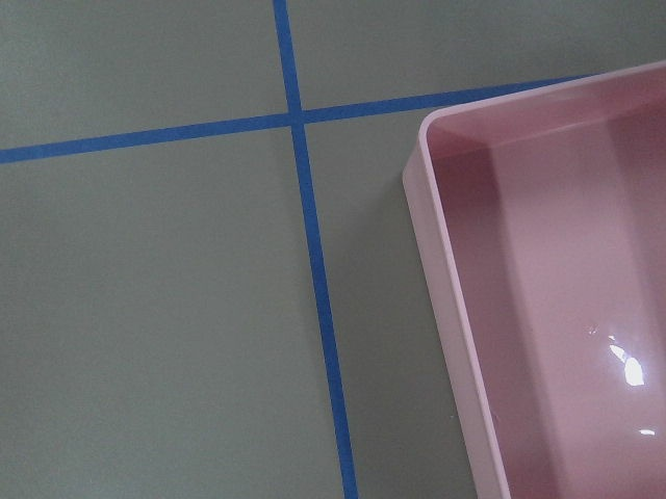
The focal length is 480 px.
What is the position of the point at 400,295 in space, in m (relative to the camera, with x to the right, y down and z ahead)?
(0.050, 0.033, 0.362)

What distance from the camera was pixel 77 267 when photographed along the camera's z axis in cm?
35.1

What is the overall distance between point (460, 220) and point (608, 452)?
20.7cm

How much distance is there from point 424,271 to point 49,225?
0.908 feet

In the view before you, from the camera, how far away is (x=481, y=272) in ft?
1.185

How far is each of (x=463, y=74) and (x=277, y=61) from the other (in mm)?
141

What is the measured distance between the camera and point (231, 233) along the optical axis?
14.07 inches

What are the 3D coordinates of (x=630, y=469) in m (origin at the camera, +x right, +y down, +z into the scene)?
(0.223, 0.164, 0.362)

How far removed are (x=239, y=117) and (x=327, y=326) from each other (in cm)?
16.8

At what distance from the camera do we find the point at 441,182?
1.186ft

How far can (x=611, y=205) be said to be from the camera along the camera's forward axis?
1.204 feet

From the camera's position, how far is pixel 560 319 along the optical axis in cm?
36.3

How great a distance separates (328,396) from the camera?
1.176 ft

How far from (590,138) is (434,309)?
0.177m

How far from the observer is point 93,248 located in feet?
1.155

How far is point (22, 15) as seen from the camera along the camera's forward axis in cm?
35.3

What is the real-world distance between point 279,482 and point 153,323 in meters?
0.149

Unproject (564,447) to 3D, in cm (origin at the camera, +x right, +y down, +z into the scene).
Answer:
(17.2, 14.6, 36.1)
